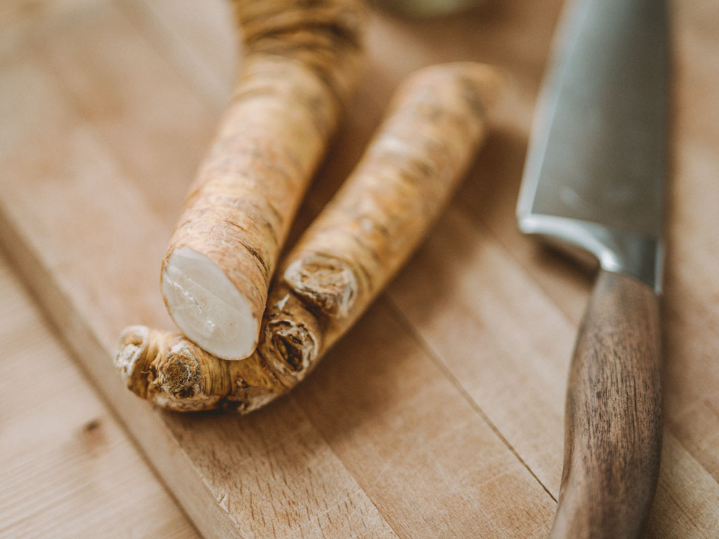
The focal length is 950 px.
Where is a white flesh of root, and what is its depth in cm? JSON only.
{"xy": [208, 305], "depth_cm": 26.1}
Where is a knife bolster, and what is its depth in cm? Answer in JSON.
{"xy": [602, 246], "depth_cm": 30.0}
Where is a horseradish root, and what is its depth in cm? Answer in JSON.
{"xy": [262, 149], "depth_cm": 30.3}
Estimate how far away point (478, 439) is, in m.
0.282
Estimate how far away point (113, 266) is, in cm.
31.4
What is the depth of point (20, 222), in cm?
32.5
